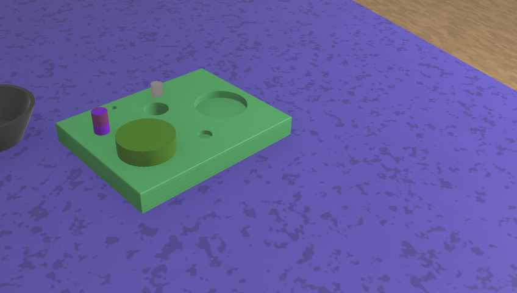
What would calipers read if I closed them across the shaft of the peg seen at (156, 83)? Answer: 1.1 centimetres
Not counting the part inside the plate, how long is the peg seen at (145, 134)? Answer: 1.5 centimetres
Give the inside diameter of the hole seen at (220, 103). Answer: 5.0 centimetres
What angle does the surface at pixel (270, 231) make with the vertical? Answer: 90°
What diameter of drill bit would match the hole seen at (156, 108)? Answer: 2.3 centimetres
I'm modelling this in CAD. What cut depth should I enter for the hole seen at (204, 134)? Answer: 0.4 centimetres
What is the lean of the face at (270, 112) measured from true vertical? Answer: 90°
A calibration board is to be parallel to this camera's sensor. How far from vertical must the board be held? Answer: 35°
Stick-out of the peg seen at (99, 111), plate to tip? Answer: 2.0 centimetres
